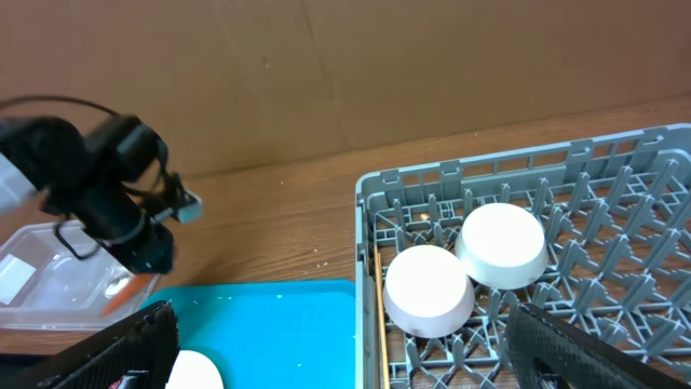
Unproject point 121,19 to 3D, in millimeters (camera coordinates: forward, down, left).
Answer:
(596, -297, 379)

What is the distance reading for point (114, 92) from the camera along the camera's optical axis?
0.70 meters

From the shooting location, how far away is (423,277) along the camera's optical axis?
43.4 cm

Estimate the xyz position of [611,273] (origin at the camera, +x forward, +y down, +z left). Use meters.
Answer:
(0.455, 0.106, -0.353)

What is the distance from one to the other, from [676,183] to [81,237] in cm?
105.9

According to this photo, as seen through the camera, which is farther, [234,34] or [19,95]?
[19,95]

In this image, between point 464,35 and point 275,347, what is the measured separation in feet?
1.92

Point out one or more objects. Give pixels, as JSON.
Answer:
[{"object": "chopsticks", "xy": [378, 283]}]

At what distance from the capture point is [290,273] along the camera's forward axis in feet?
1.98

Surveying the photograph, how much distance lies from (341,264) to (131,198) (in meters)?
0.33

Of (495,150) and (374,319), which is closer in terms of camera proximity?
(374,319)

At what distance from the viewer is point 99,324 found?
63.0cm

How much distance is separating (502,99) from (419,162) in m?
0.20

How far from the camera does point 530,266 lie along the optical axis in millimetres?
426

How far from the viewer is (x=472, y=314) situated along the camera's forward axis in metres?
0.47

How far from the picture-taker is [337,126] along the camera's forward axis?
73.6 cm

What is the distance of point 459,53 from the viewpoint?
0.61 m

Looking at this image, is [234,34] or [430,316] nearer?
[430,316]
